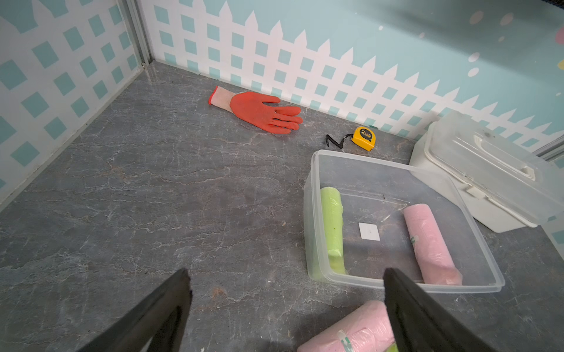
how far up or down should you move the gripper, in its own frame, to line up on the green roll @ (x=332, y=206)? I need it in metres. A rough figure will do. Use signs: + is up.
-0.12
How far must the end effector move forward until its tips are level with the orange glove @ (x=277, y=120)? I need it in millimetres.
424
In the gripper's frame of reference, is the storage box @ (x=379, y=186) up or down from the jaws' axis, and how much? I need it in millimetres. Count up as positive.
-134
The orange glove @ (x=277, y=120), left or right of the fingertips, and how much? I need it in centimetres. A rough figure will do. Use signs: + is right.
-2
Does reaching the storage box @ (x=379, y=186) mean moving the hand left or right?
right
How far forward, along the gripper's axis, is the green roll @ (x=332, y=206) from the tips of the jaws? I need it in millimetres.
214
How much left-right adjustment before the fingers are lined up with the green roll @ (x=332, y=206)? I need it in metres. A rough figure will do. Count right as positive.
0.08
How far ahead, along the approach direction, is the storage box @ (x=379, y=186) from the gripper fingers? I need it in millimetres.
307
